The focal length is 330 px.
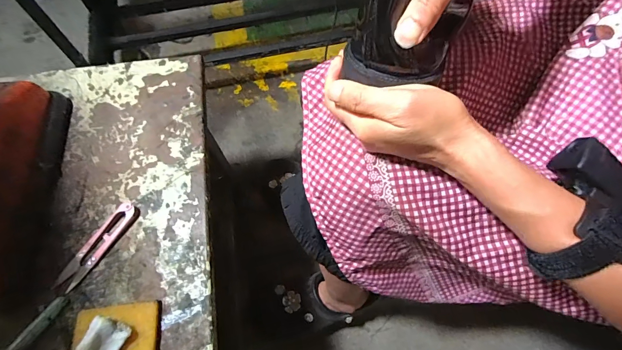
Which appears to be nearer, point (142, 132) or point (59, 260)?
point (59, 260)

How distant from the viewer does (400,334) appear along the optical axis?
2.101 ft

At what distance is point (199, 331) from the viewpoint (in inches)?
11.86

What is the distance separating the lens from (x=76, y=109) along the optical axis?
0.40 metres

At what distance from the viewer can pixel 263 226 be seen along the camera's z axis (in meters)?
0.71

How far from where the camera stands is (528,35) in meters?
0.32

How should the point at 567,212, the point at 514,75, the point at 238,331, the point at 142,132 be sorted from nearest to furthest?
the point at 567,212, the point at 514,75, the point at 142,132, the point at 238,331

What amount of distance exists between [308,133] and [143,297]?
220 mm

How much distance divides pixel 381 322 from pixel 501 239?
0.45 meters

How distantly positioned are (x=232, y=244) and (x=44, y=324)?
0.39m

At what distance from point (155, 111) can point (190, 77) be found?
2.40 inches

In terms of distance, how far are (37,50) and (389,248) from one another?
1.25m

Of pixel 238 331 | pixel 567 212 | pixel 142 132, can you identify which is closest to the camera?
pixel 567 212

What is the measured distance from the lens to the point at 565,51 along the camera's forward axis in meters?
0.31

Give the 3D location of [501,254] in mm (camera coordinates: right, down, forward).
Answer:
(158, 66, 276)

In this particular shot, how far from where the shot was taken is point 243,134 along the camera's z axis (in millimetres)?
837

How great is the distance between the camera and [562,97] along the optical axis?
1.015ft

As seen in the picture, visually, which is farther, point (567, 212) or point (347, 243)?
point (347, 243)

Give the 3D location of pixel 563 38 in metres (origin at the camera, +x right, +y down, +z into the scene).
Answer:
(0.244, -0.132, 0.322)

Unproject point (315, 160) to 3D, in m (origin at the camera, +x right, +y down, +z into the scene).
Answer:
(0.004, -0.013, 0.296)

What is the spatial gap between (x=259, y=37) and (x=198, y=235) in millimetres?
784

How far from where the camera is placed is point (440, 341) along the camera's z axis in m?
0.63

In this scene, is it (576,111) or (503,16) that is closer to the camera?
(576,111)
